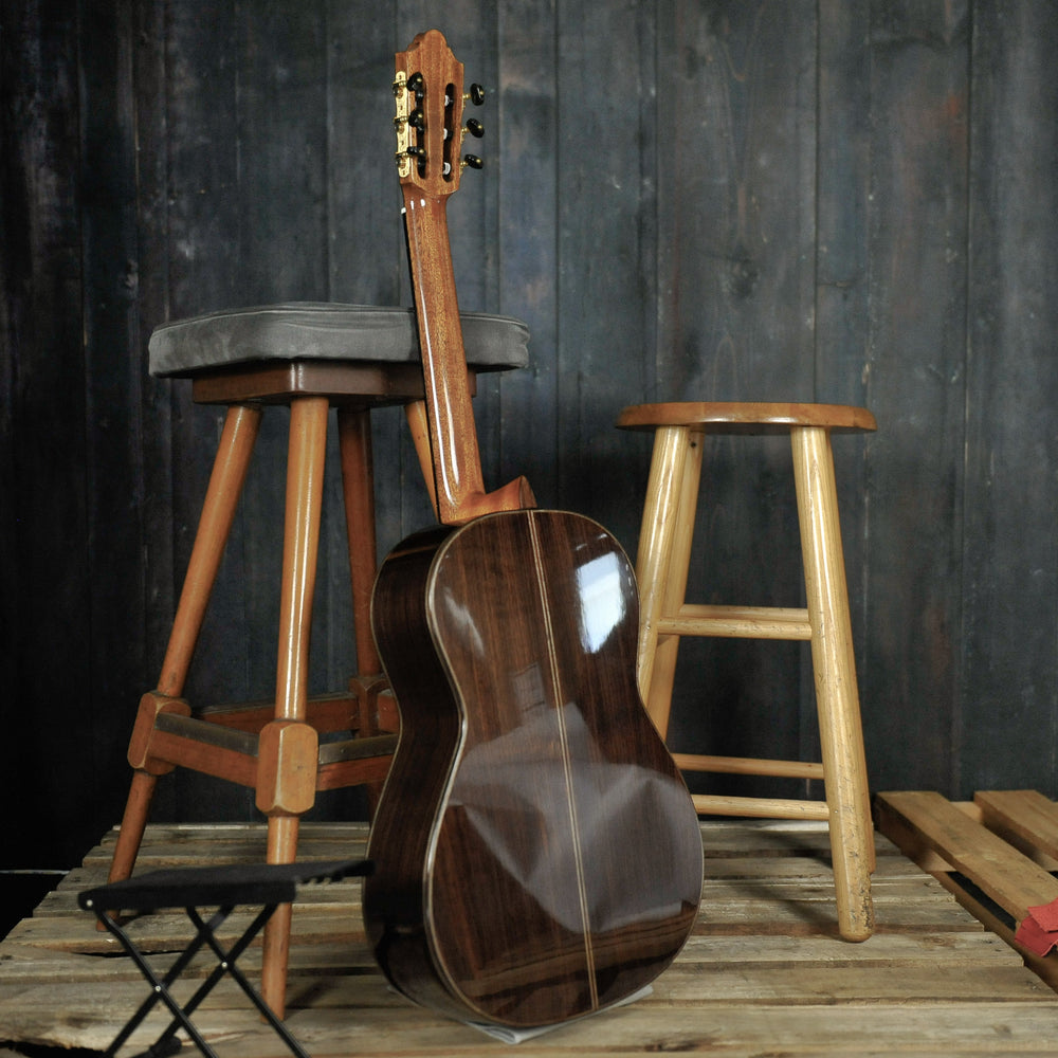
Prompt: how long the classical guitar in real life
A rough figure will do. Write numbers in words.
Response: ninety-seven centimetres

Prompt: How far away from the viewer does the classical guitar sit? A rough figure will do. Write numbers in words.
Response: one hundred sixty-three centimetres

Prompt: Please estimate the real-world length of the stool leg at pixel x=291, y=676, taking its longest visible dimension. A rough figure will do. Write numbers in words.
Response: sixty-three centimetres

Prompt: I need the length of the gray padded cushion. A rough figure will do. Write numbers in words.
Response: thirty-nine centimetres

